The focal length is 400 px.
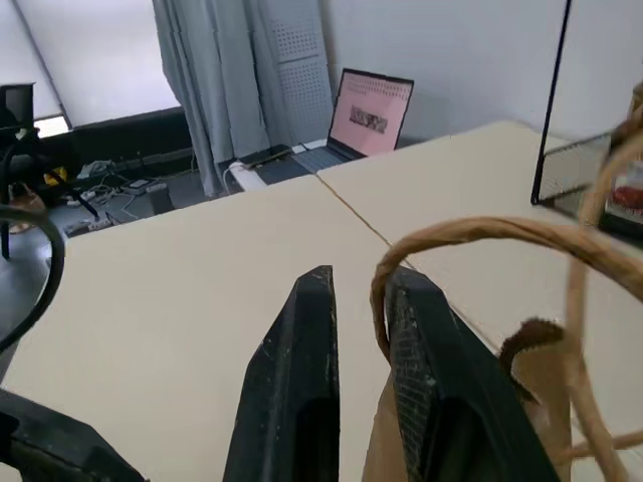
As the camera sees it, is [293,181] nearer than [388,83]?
Yes

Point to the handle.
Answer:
(483, 236)

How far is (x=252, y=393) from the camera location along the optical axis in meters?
0.063

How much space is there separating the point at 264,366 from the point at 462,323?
0.037 meters

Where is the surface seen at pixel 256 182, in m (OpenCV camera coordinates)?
(-0.164, -0.157, 1.085)

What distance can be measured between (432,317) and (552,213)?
1.566 feet

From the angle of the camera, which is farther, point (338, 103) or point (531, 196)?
point (338, 103)

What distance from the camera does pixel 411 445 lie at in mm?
69

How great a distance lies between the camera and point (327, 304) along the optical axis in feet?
0.250

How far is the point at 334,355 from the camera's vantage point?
65mm

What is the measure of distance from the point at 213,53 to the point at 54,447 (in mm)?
1319

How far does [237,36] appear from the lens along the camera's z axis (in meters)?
1.256

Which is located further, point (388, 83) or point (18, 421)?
point (388, 83)

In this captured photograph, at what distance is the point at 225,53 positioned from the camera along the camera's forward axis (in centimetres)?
125.4

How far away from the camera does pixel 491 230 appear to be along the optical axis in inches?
2.78

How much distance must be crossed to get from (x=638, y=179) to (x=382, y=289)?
16.10 inches

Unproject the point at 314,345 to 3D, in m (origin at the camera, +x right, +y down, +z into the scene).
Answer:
(0.000, 0.018, 0.067)

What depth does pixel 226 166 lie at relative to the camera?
4.658 ft
